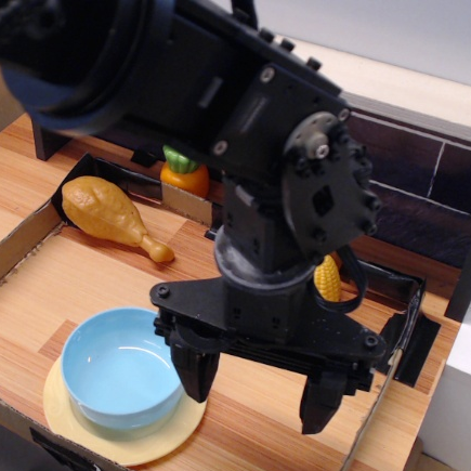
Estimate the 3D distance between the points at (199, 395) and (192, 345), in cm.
3.9
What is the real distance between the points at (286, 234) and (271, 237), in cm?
0.6
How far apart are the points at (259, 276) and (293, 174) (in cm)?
5.7
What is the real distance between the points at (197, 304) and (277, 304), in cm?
4.6
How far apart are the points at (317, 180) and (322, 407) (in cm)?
13.0
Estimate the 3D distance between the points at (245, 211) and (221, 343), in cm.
9.0
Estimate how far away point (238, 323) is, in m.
0.270
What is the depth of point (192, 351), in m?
0.292
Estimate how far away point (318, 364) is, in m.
0.285
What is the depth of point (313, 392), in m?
0.283
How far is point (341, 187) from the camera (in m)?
0.208
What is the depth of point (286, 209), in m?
0.203
